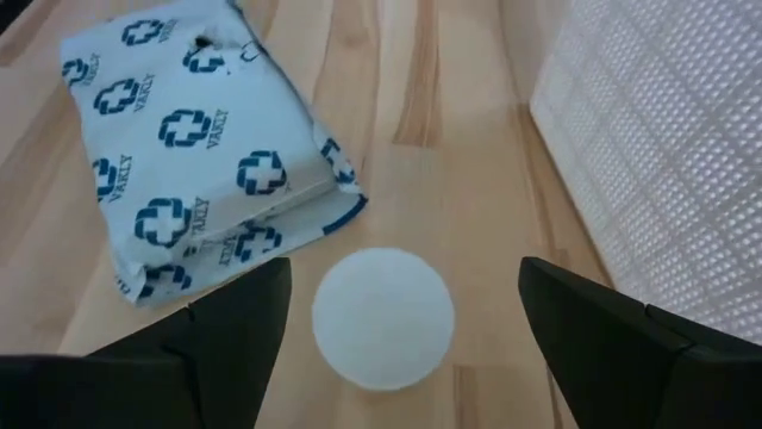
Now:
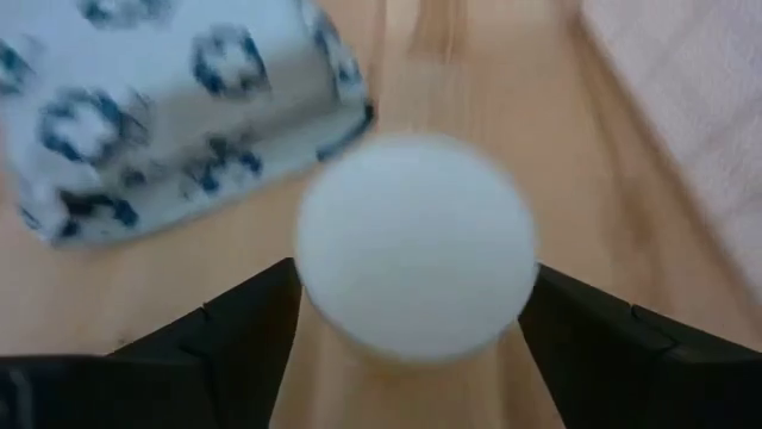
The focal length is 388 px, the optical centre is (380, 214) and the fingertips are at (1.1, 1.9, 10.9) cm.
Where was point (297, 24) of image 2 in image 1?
[310, 145]
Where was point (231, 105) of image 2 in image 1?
[262, 201]
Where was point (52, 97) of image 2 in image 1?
[146, 204]
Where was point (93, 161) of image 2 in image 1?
[167, 245]
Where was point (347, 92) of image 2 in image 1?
[345, 188]
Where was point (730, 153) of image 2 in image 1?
[621, 235]
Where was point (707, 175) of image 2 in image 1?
[611, 249]
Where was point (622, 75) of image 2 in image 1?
[556, 160]
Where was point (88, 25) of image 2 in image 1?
[166, 149]
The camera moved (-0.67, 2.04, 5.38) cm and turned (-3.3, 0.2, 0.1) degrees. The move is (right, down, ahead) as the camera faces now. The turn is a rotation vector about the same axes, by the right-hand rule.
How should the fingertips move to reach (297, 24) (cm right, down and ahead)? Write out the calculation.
Same point in image 1: (310, 145)
Lens distortion: small
With the camera's turn undone = (310, 145) rotated by (3.3, -0.2, -0.1) degrees = (308, 122)
Parallax in y = 122 − 24 = 98 px
Pixels from centre = 122 − 214 = -92 px
Depth = (focal length × move down − pixels from centre × move ahead) ÷ parallax = (388 × 2.04 − (-92) × 5.38) ÷ 98 = (791.52 − (-494.96)) ÷ 98 = 1286.48 ÷ 98 = 13.1 cm
Right of the camera = (x − centre x) × depth ÷ focal length = (297 − 380) × 13.1 ÷ 388 = -2.8 cm
Down from the camera = (y − centre y) × depth ÷ focal length = (24 − 214) × 13.1 ÷ 388 = -6.4 cm
Offset = (right, down, depth) − fingertips = (-2.8, -6.4, 13.1) − (1.1, 1.9, 10.9) = (-3.9, -8.3, 2.2) cm
Between the fingers? no
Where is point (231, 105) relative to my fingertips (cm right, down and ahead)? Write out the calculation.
Same point in image 1: (262, 201)
Lens distortion: small
With the camera's turn undone = (262, 201) rotated by (3.3, -0.2, -0.1) degrees = (260, 179)
Parallax in y = 179 − 105 = 74 px
Pixels from centre = 179 − 214 = -35 px
Depth = (focal length × move down − pixels from centre × move ahead) ÷ parallax = (388 × 2.04 − (-35) × 5.38) ÷ 74 = (791.52 − (-188.3)) ÷ 74 = 979.82 ÷ 74 = 13.2 cm
Right of the camera = (x − centre x) × depth ÷ focal length = (231 − 380) × 13.2 ÷ 388 = -5.1 cm
Down from the camera = (y − centre y) × depth ÷ focal length = (105 − 214) × 13.2 ÷ 388 = -3.7 cm
Offset = (right, down, depth) − fingertips = (-5.1, -3.7, 13.2) − (1.1, 1.9, 10.9) = (-6.2, -5.6, 2.3) cm
Between the fingers? no
